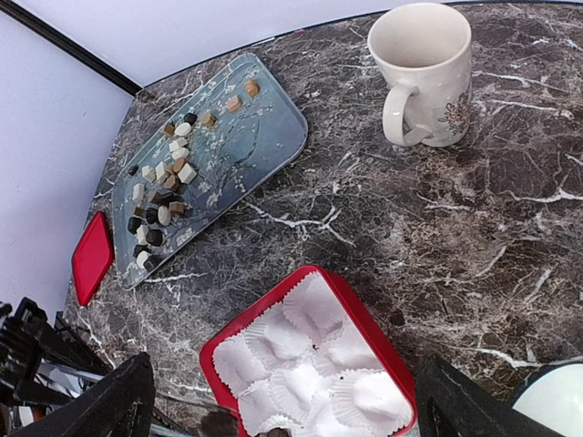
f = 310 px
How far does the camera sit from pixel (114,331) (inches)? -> Approximately 21 inches
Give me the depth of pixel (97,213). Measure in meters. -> Approximately 0.69 meters
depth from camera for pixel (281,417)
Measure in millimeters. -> Approximately 287 millimeters
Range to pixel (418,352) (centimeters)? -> Approximately 26 centimeters
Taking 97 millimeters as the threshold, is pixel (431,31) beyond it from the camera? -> Yep
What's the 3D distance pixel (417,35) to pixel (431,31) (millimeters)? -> Approximately 15 millimeters
